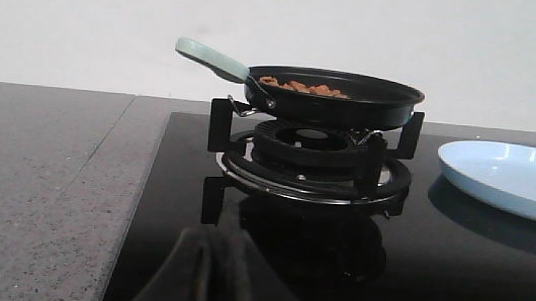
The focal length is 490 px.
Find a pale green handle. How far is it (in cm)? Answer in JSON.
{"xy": [211, 58], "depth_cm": 36.3}
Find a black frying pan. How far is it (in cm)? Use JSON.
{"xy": [336, 100], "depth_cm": 37.5}
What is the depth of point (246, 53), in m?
0.718
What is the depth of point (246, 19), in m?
0.703
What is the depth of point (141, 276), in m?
0.285
